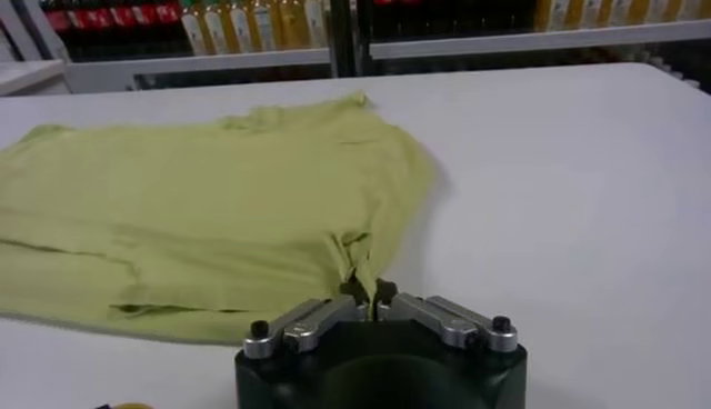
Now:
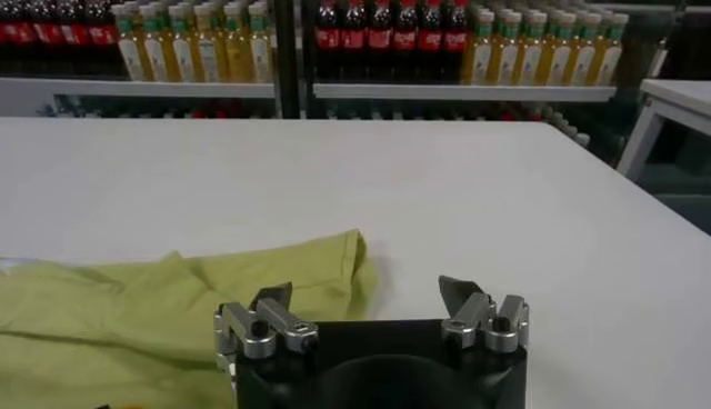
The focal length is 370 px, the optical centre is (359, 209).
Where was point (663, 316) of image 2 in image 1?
out of view
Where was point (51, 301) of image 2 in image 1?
[109, 259]
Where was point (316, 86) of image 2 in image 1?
[372, 46]
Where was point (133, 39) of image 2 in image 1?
[195, 13]
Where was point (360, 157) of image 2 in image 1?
[415, 113]
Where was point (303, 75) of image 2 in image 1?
[359, 36]
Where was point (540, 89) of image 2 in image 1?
[635, 29]
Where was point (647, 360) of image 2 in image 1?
out of view
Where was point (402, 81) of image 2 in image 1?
[466, 34]
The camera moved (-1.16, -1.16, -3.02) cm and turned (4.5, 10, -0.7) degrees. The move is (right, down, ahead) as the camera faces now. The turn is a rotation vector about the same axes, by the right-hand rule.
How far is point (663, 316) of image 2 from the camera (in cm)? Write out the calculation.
Same point in image 1: out of view, so can't triangulate
Depth by eye: about 28.1 cm
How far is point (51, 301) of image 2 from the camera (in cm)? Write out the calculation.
Same point in image 1: (109, 259)
Lens distortion: small
Without the rotation = (109, 259) rotated by (-4.5, -10, 0.7) degrees = (-5, 295)
Disparity in x = -5 - 51 = -56 px
Pixels from centre = -5 - 359 = -364 px
Depth = (focal length * move right - pixels from centre * move ahead) / disparity = (370 * (-1.16) - (-364) * (-3.02)) / (-56) = (-429.2 - 1099.28) / (-56) = -1528.48 / (-56) = 27.3 cm
